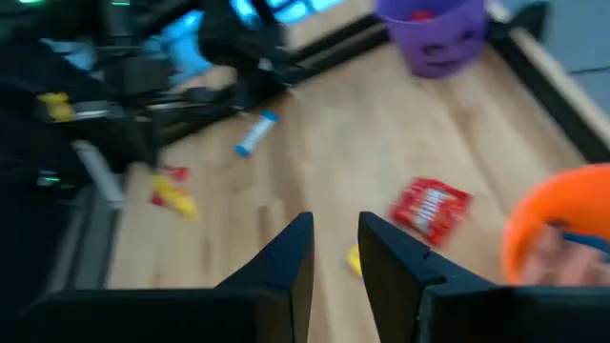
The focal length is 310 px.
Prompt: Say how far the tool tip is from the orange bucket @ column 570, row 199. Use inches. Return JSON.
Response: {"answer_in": 10}

